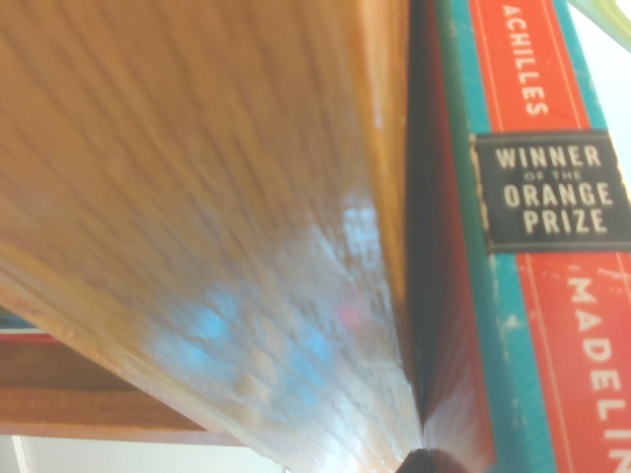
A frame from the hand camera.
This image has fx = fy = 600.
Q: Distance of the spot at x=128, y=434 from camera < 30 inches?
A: Yes.
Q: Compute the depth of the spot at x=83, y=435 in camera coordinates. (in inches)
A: 12.3
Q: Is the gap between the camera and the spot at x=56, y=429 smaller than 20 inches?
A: Yes.
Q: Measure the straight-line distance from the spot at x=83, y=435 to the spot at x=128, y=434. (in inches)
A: 1.0
